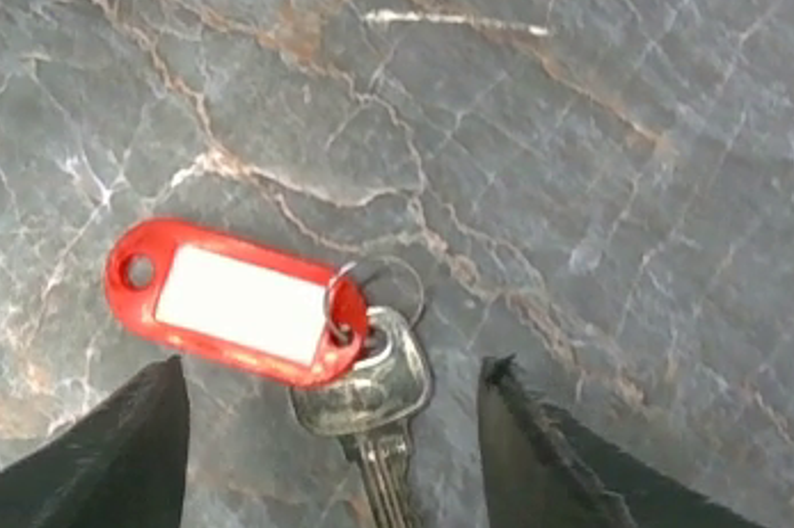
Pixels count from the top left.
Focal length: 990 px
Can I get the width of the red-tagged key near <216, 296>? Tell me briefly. 2.1 centimeters or so.
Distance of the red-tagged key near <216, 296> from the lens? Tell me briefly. 17.5 centimeters.
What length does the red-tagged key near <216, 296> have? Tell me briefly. Looks like 4.9 centimeters.
